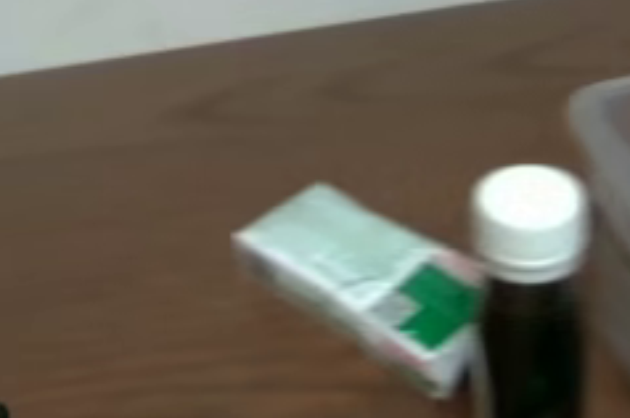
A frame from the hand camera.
Width of the white cap please. No need to be exact. Tell me briefly.

Close to 0.03 m.

